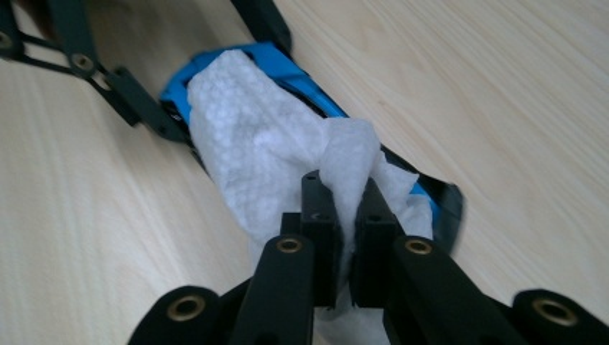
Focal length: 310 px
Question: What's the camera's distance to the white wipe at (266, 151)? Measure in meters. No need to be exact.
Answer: around 0.11 m

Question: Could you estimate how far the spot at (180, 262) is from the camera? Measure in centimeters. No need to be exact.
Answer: around 13 cm

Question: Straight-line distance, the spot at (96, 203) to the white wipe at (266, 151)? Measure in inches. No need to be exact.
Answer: around 4 in

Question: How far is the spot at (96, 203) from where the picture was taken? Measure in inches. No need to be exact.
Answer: around 5 in

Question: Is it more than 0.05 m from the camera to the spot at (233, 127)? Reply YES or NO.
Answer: YES

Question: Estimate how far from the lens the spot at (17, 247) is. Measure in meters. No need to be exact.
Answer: around 0.13 m

